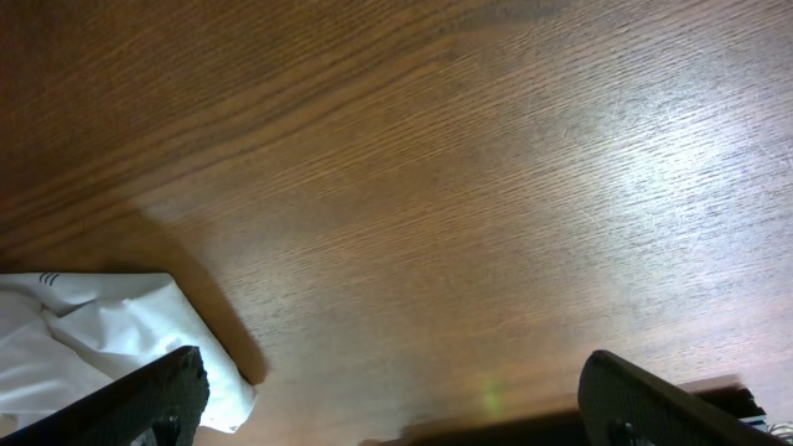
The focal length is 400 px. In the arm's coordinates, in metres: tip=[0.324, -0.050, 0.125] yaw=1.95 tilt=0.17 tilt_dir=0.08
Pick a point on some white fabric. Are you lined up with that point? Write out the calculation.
White fabric: at (122, 317)
Going straight down, the gripper lands at: (407, 144)
Error right in the image ≈ -0.183 m
Error up in the image ≈ -0.113 m
Image right, in the arm's axes = (cos(yaw), sin(yaw)) = (cos(1.95), sin(1.95)) = (-0.370, 0.929)
Image up, in the arm's axes = (-sin(yaw), cos(yaw)) = (-0.929, -0.370)
Move = error right * image right + error up * image up = -0.183 * (-0.370, 0.929) + (-0.113) * (-0.929, -0.370) = (0.173, -0.128) m
New position = tip + move = (0.324, -0.050) + (0.173, -0.128) = (0.497, -0.178) m
Distance to move = sqrt(0.173^2 + (-0.128)^2) = 0.215 m
Lined up (within 0.02 m)? 0.215 >= 0.02, so no
